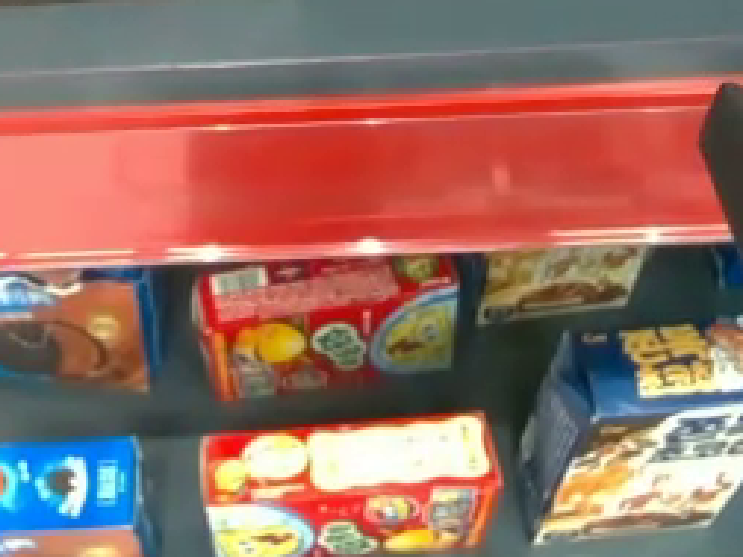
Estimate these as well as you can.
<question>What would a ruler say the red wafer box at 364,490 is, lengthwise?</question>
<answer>0.139 metres</answer>
